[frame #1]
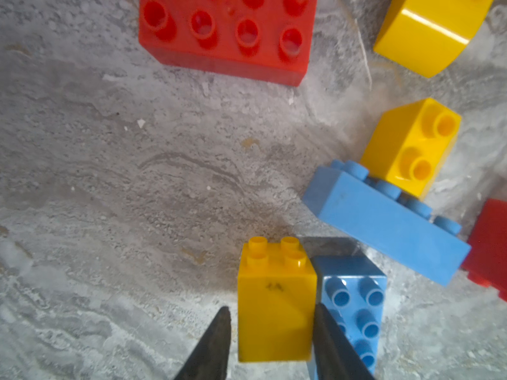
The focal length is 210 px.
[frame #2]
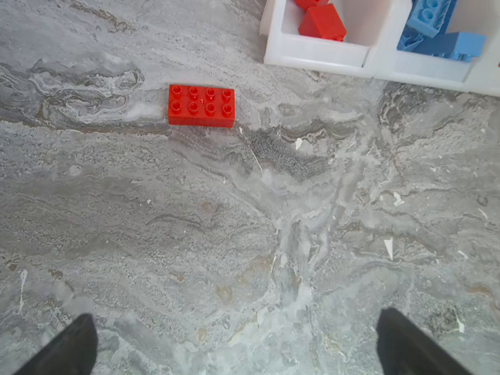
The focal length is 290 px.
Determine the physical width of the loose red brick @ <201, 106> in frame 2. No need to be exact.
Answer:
4 centimetres
